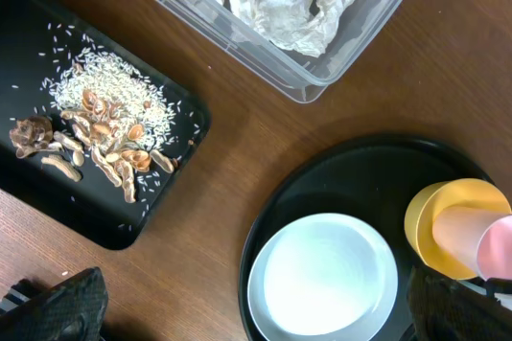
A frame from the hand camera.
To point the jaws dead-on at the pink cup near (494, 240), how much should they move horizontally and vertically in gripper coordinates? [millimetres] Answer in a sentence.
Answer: The alignment correction needed for the pink cup near (494, 240) in the end effector's frame is 241 millimetres right and 129 millimetres down.
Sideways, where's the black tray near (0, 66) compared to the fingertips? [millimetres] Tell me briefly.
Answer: Looks like 276 millimetres left.
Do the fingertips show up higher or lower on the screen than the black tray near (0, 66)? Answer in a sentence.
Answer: In the picture, the fingertips appear lower than the black tray near (0, 66).
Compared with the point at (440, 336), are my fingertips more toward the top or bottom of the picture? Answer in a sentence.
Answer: The fingertips are nearer the top of the picture than the point at (440, 336).
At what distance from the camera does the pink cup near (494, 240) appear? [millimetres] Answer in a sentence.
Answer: The pink cup near (494, 240) sits about 316 millimetres away.
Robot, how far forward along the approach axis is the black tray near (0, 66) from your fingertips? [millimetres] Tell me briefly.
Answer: 273 millimetres along the approach axis.
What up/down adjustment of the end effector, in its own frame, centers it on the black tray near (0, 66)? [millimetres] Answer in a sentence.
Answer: Go 30 millimetres up.
